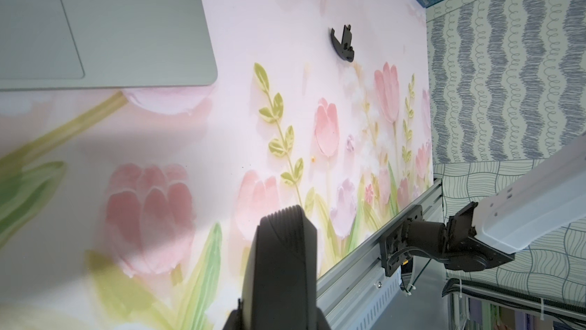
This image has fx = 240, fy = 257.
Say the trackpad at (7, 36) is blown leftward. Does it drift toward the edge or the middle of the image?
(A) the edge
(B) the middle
(A) the edge
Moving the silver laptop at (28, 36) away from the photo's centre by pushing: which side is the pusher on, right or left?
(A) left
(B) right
(B) right
